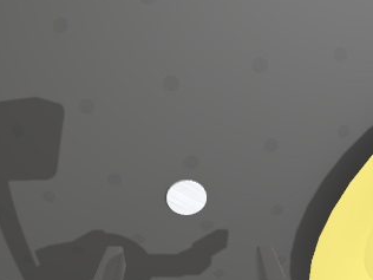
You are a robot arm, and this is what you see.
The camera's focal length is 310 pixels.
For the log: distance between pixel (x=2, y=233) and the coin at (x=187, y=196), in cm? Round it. I get 13 centimeters.
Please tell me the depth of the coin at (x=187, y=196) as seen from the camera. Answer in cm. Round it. Depth: 17 centimeters.
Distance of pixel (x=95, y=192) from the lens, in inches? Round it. 7 inches from the camera.
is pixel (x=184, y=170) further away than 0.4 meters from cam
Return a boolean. false
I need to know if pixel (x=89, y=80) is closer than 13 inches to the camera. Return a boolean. true
